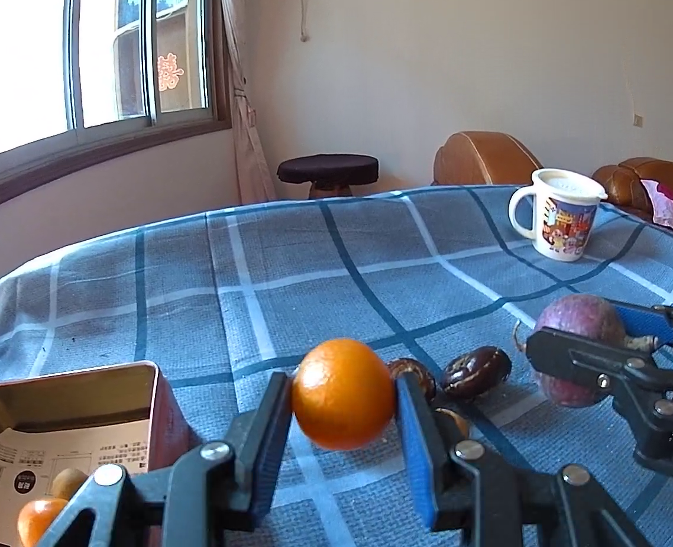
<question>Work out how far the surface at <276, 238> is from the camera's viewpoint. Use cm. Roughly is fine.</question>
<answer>around 37 cm</answer>
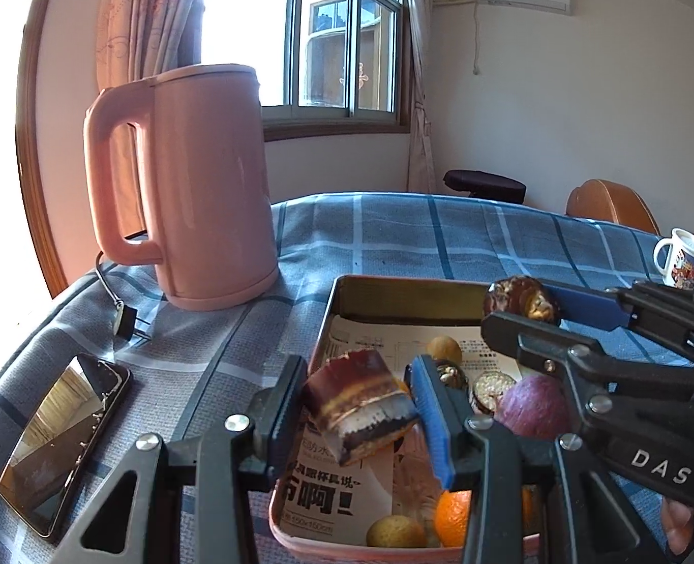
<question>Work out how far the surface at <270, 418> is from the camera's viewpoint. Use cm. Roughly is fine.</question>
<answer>around 8 cm</answer>
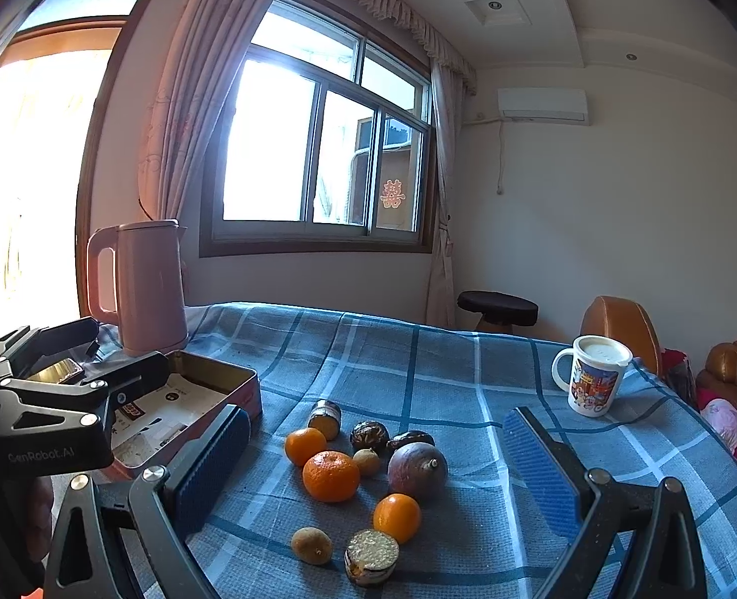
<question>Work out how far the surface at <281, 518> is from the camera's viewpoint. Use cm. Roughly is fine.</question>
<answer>around 19 cm</answer>
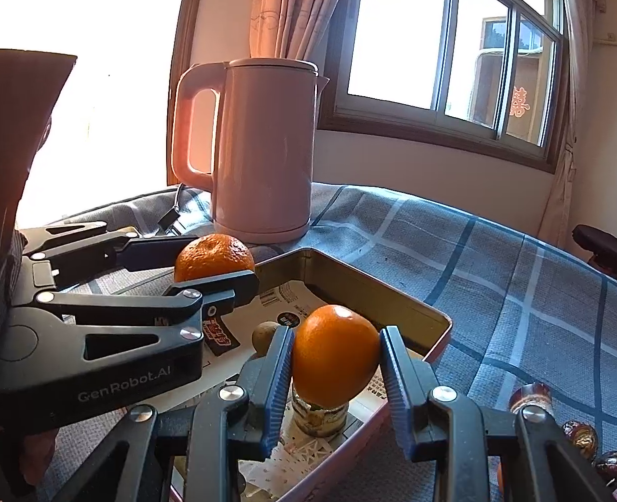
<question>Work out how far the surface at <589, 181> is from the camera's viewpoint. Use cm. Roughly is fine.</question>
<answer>around 154 cm</answer>
